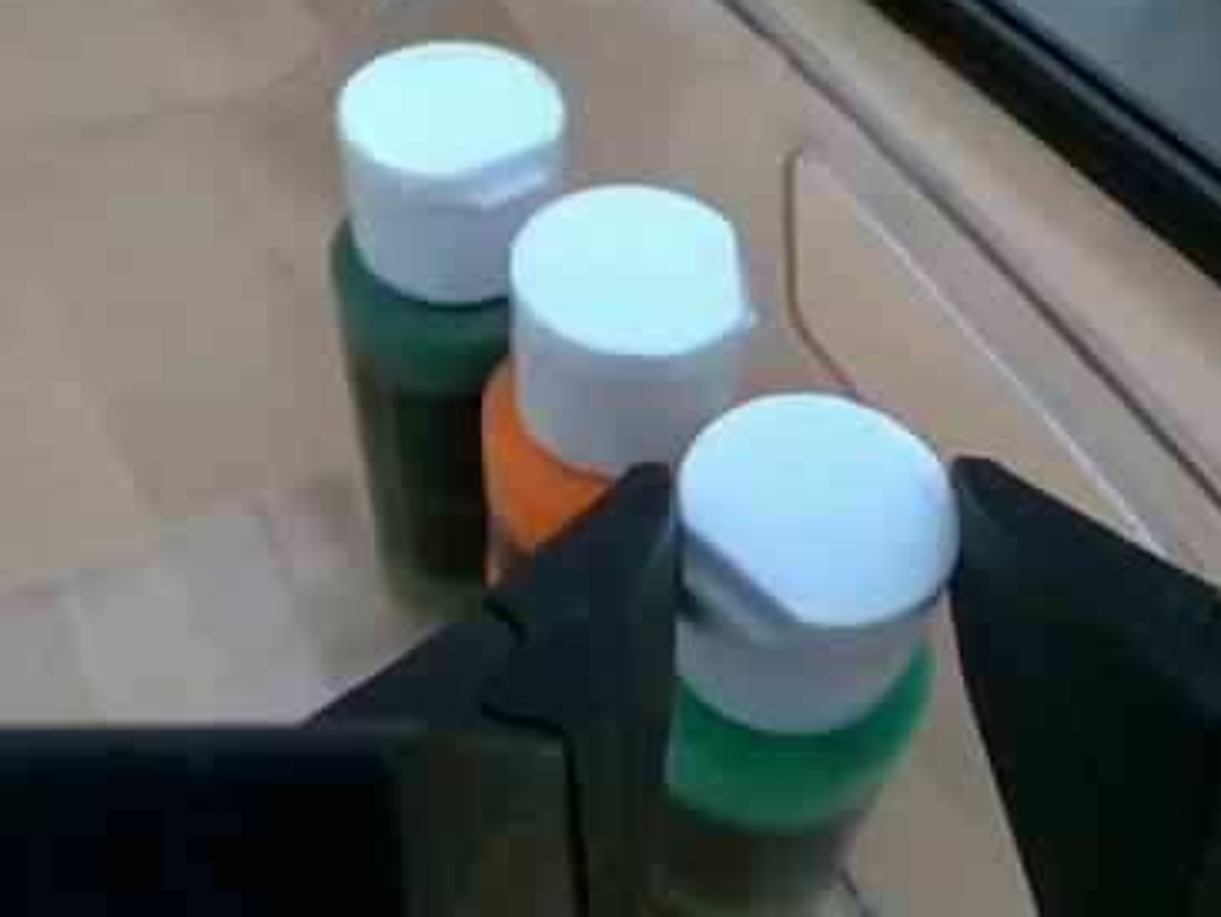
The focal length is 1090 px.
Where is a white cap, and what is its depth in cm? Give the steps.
Position in the image: (453, 112)
Edge pixels: (449, 45), (449, 302)
Size in the image = 302 − 45 = 257 px
Actual size ≈ 3.1 cm
Distance from the camera = focal length × actual size ÷ size in the image = 1090 × 3.1 ÷ 257 = 13.1 cm
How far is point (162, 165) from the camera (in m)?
0.249
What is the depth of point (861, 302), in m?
0.256
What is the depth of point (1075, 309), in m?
0.267
